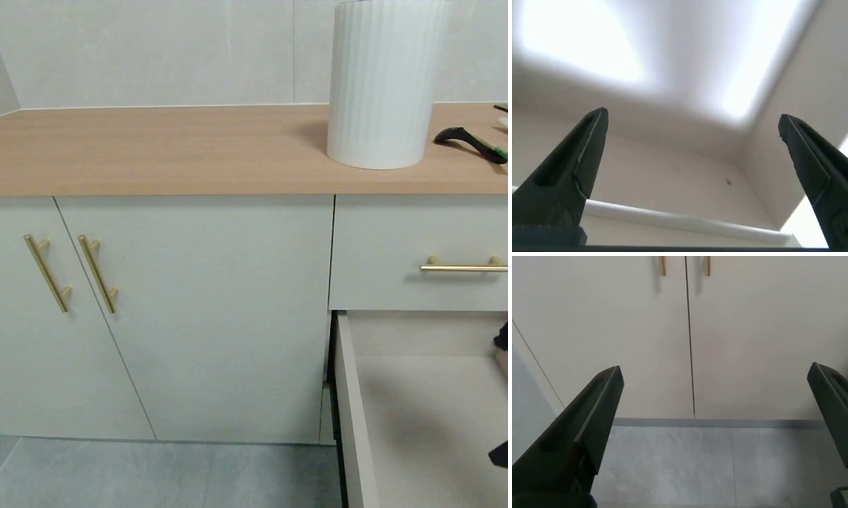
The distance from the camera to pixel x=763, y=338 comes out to 55.0 cm.
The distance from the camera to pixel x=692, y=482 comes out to 72.5 cm.
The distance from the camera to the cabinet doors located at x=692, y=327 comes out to 54.6 cm.
